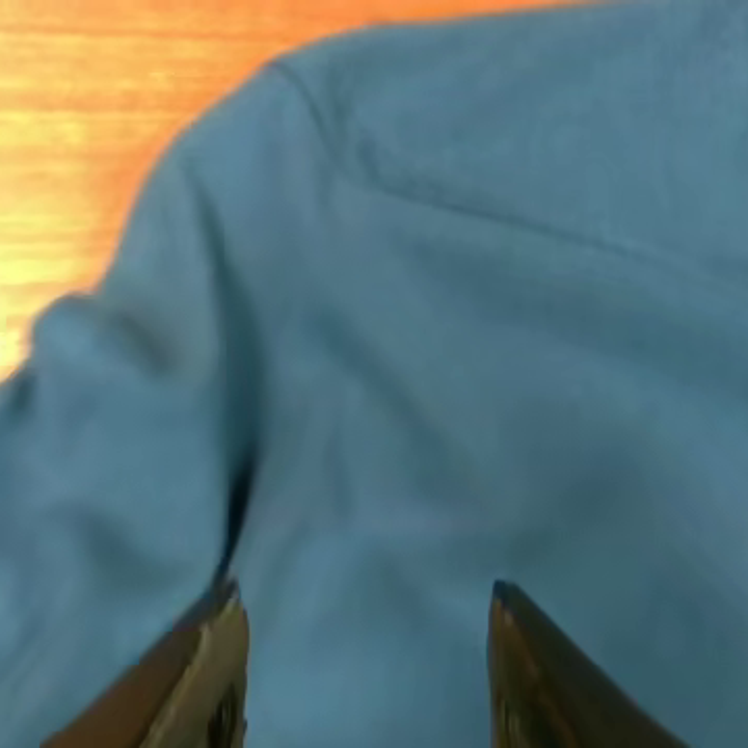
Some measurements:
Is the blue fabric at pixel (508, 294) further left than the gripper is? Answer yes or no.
no
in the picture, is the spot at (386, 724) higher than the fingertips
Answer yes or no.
no
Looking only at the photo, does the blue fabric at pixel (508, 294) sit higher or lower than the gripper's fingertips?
higher
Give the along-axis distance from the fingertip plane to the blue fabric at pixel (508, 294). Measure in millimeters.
135
